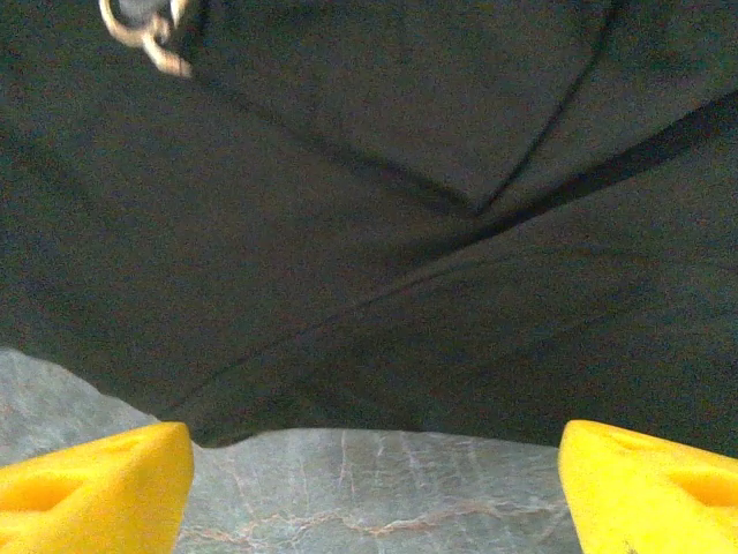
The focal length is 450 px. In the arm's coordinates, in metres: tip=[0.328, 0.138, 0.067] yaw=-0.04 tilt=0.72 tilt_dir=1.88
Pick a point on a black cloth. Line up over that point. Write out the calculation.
Black cloth: at (257, 245)
Where the gripper would land: (420, 419)
Error right in the picture ≈ -0.058 m
Error up in the picture ≈ 0.060 m
Picture right, in the arm's axes = (cos(yaw), sin(yaw)) = (cos(-0.04), sin(-0.04)) = (0.999, -0.040)
Picture up, in the arm's axes = (-sin(yaw), cos(yaw)) = (0.040, 0.999)
Move = error right × picture right + error up × picture up = -0.058 × (0.999, -0.040) + 0.060 × (0.040, 0.999) = (-0.056, 0.062) m
Goal = tip + move = (0.328, 0.138) + (-0.056, 0.062) = (0.272, 0.200) m
Distance to move = √((-0.056)² + 0.062²) = 0.084 m
Already lined up (within 0.02 m)? 0.084 ≥ 0.02, so no
